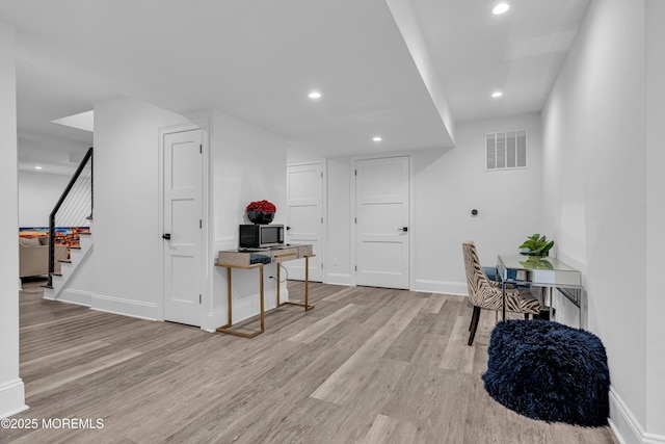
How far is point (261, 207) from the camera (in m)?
3.807
